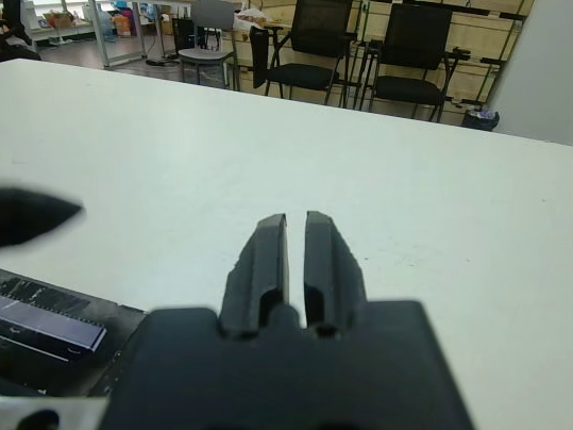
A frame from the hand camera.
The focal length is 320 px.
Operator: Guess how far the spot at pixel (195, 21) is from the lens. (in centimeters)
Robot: That's 275.9 centimeters.
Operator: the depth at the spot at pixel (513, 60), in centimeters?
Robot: 219.8 centimeters, roughly.
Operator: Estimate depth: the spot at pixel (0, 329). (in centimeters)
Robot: Close to 17.0 centimeters.
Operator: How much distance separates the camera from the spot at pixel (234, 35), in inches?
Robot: It's roughly 107.1 inches from the lens.
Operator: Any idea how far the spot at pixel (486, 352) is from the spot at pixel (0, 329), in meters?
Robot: Straight line: 0.290 meters.
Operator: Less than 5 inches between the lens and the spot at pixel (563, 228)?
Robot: Nope.
